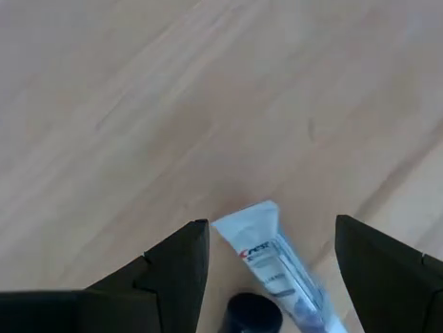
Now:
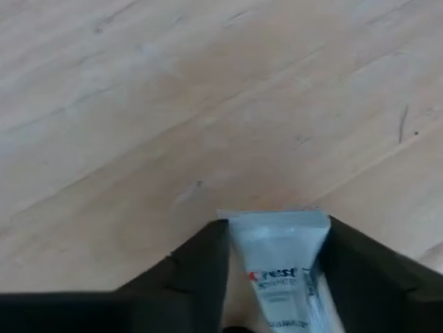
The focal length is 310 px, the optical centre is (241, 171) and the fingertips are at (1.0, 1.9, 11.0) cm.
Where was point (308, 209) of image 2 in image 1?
[262, 201]
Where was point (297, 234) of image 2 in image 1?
[261, 219]
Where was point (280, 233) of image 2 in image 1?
[250, 222]
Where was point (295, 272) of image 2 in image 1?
[268, 244]
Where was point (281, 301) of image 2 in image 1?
[265, 265]
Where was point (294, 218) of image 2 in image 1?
[255, 211]
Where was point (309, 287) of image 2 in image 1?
[278, 250]
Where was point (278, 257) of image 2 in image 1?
[254, 237]
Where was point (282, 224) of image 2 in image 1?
[249, 217]
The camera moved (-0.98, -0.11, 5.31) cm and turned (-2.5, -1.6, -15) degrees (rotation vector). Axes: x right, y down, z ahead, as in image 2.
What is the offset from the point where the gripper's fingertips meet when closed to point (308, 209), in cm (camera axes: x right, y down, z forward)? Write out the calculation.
Same point in image 1: (262, 201)
Lens distortion: small
With the camera's turn undone = (262, 201) rotated by (2.5, 1.6, 15) degrees = (264, 193)
Disparity in x = 264 − 308 = -44 px
Pixels from centre = 264 − 241 = 23 px
Depth = (focal length × move right − pixels from centre × move ahead) ÷ disparity = (310 × (-0.98) − 23 × 5.31) ÷ (-44) = (-303.8 − 122.13) ÷ (-44) = -425.93 ÷ (-44) = 9.7 cm
Right of the camera = (x − centre x) × depth ÷ focal length = (308 − 241) × 9.7 ÷ 310 = 2.1 cm
Down from the camera = (y − centre y) × depth ÷ focal length = (209 − 171) × 9.7 ÷ 310 = 1.2 cm
From the fingertips = (right, down, depth) − fingertips = (2.1, 1.2, 9.7) − (1.0, 1.9, 11.0) = (1.1, -0.7, -1.3) cm
Would the fingertips close on that exact spot? maybe
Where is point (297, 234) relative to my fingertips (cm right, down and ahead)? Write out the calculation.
Same point in image 1: (261, 219)
Lens distortion: small
With the camera's turn undone = (261, 219) rotated by (2.5, 1.6, 15) degrees = (258, 210)
Disparity in x = 258 − 297 = -39 px
Pixels from centre = 258 − 241 = 17 px
Depth = (focal length × move right − pixels from centre × move ahead) ÷ disparity = (310 × (-0.98) − 17 × 5.31) ÷ (-39) = (-303.8 − 90.27) ÷ (-39) = -394.07 ÷ (-39) = 10.1 cm
Right of the camera = (x − centre x) × depth ÷ focal length = (297 − 241) × 10.1 ÷ 310 = 1.8 cm
Down from the camera = (y − centre y) × depth ÷ focal length = (234 − 171) × 10.1 ÷ 310 = 2.1 cm
From the fingertips = (right, down, depth) − fingertips = (1.8, 2.1, 10.1) − (1.0, 1.9, 11.0) = (0.8, 0.2, -0.9) cm
Would the fingertips close on that exact spot? yes
